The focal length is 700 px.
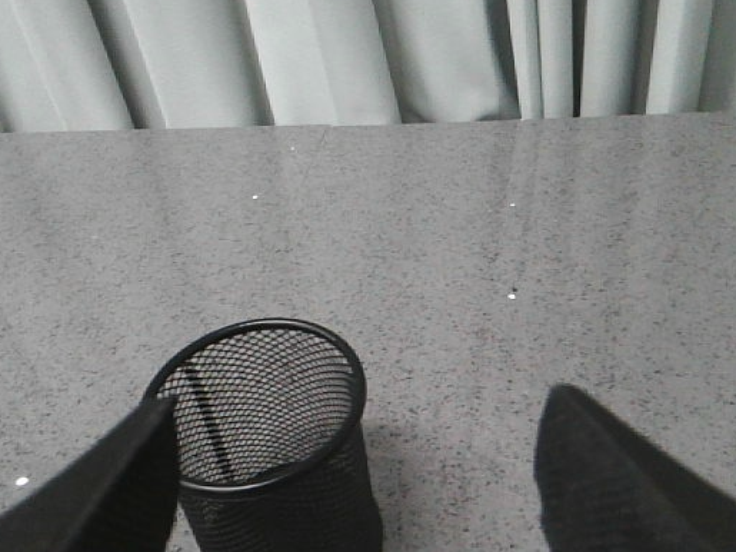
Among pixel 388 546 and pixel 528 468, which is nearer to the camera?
pixel 388 546

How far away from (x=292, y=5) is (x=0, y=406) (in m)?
0.41

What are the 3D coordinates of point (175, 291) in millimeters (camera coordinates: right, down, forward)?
(-138, 11, 500)

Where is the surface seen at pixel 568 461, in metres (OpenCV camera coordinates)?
(0.028, 0.026, 0.101)

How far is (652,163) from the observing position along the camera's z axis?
0.56 metres

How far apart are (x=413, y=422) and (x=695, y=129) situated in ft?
1.29

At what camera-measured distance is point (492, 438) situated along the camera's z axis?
0.37 m

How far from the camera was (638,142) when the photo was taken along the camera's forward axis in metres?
0.59

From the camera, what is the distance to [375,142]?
651 mm

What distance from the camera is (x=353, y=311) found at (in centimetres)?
46.2

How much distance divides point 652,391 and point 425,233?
0.20 metres

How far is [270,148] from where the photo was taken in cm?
66.4

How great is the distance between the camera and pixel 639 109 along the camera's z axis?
2.271 feet

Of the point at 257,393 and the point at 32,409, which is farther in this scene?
the point at 32,409

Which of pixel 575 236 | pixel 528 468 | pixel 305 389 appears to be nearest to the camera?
pixel 305 389

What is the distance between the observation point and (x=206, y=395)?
1.020 ft

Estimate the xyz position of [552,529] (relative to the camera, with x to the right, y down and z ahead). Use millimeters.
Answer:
(28, 39, 110)

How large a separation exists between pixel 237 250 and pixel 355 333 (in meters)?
0.14

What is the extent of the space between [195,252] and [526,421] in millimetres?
288

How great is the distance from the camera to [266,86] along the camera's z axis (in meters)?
0.69

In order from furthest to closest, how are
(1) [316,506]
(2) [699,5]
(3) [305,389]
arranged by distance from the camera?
(2) [699,5] → (3) [305,389] → (1) [316,506]

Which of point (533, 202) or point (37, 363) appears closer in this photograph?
point (37, 363)

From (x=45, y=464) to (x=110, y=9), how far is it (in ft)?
1.53
